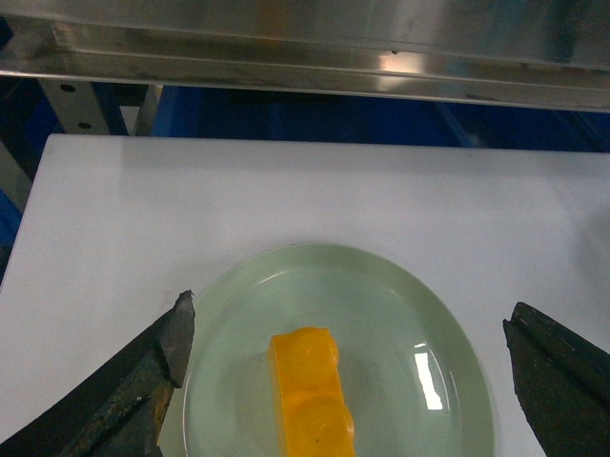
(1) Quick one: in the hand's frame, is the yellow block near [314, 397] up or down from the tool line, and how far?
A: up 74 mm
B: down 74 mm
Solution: B
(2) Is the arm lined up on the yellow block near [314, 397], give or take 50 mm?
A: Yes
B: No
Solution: B
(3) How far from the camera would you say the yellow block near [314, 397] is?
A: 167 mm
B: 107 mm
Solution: A
